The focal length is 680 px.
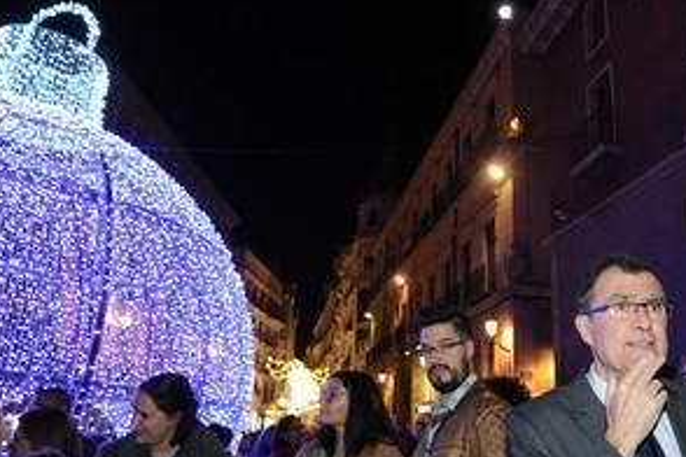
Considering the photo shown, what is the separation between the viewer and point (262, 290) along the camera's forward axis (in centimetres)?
5896

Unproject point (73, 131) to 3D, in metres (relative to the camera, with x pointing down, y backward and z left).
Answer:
(-0.83, -6.86, 2.29)

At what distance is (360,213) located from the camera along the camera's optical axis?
2078 inches

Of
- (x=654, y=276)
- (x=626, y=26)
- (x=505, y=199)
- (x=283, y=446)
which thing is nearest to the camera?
(x=654, y=276)

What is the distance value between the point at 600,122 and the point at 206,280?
11048mm

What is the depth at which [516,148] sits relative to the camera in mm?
19458

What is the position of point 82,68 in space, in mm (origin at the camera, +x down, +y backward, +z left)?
(-1602, -7911, 2528)

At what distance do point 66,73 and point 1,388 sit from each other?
325 centimetres

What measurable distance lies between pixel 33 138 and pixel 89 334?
1.72m

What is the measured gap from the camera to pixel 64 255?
6.43 metres

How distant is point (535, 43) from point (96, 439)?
1670cm

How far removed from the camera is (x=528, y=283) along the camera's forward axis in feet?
60.9

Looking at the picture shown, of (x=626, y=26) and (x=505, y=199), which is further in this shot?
(x=505, y=199)

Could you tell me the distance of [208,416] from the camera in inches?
283

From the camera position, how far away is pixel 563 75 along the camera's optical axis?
1818 centimetres

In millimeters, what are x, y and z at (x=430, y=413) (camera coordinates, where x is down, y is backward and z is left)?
(820, -2950, -400)

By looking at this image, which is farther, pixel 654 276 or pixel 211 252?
pixel 211 252

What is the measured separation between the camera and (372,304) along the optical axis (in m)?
44.2

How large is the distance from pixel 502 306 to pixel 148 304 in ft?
45.7

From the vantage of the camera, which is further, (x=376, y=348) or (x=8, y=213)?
(x=376, y=348)

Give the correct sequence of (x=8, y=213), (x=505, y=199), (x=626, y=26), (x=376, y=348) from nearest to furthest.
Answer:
(x=8, y=213) → (x=626, y=26) → (x=505, y=199) → (x=376, y=348)

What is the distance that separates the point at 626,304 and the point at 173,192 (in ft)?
20.2

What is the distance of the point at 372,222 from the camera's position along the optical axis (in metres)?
50.8
